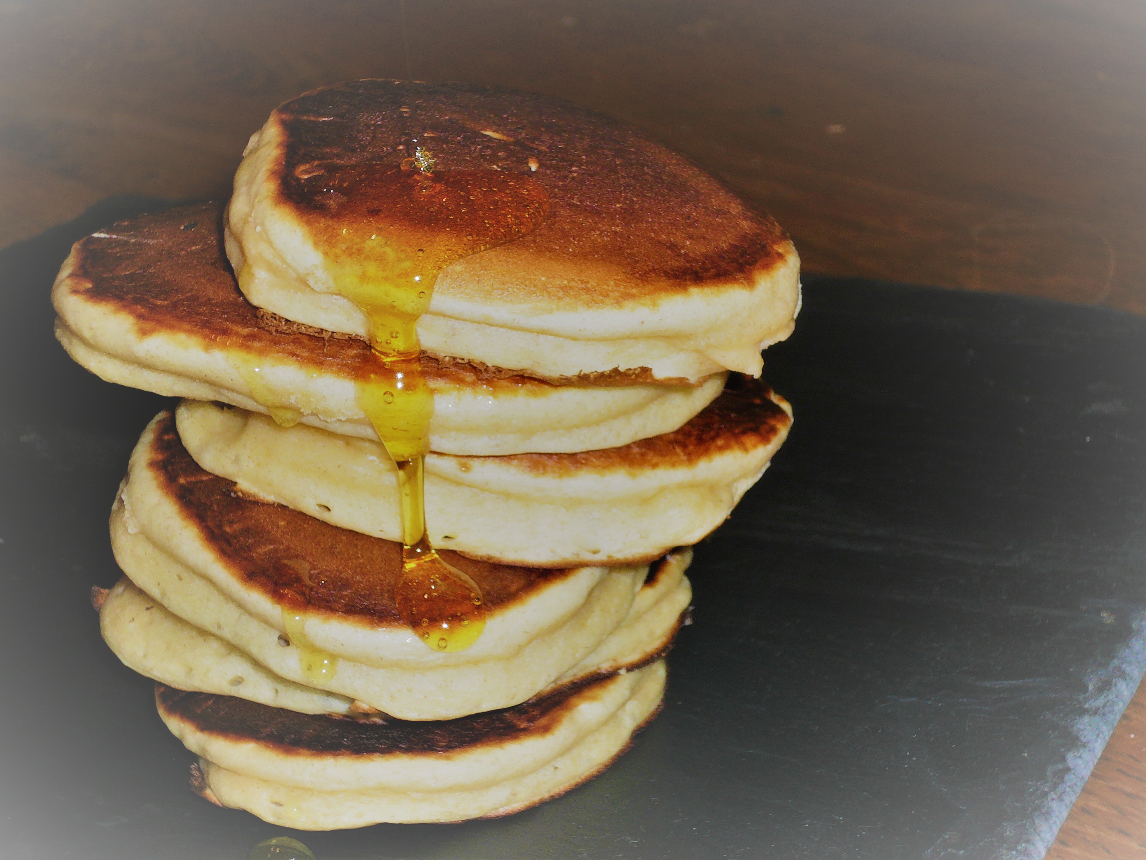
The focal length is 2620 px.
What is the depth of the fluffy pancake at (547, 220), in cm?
49.8
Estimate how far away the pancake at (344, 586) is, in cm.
52.0
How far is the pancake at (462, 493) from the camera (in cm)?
51.3
